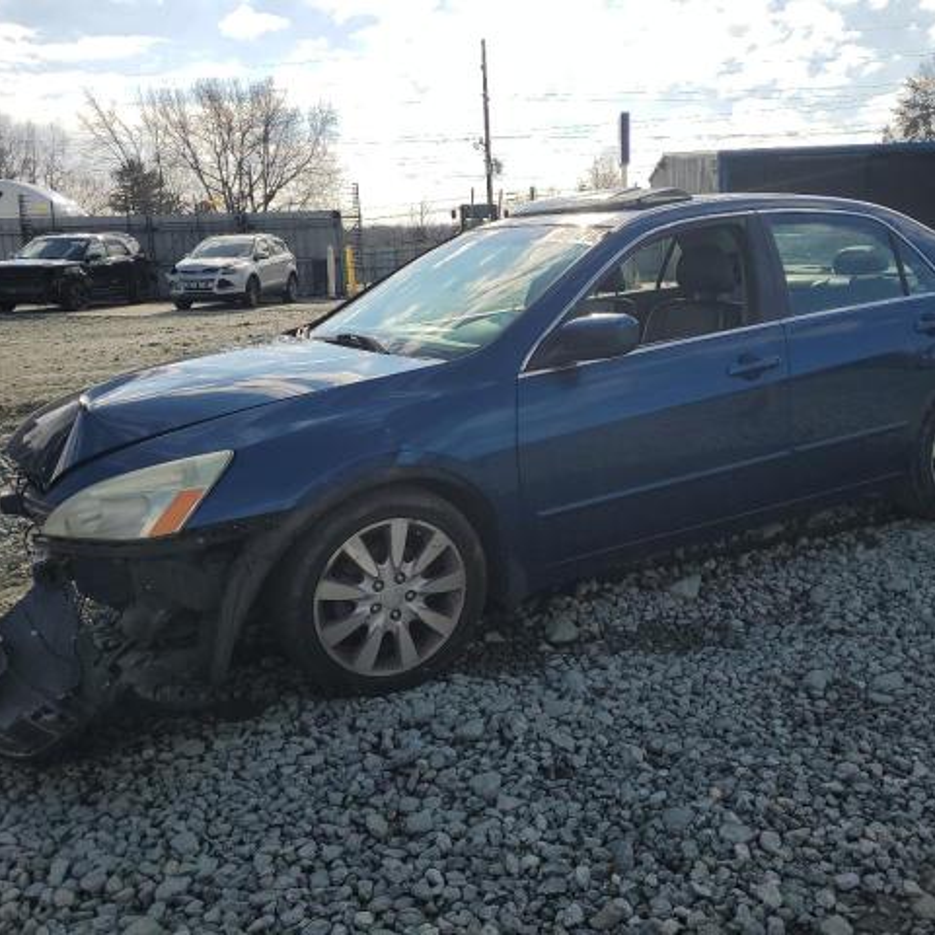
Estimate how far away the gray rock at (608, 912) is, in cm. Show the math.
Endpoints: (593, 928), (627, 902)
Physical size ≈ 9.9 cm
Size in the image = √((627 - 593)² + (928 - 902)²) = 43 px
Focal length ≈ 1030 px
Distance from the camera = focal length · physical size / size in the image = 1030 · 9.9 / 43 = 237.1 cm
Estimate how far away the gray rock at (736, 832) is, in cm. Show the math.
Endpoints: (718, 833), (754, 833)
Physical size ≈ 9.2 cm
Size in the image = 754 - 718 = 36 px
Distance from the camera = focal length · physical size / size in the image = 1030 · 9.2 / 36 = 263.2 cm
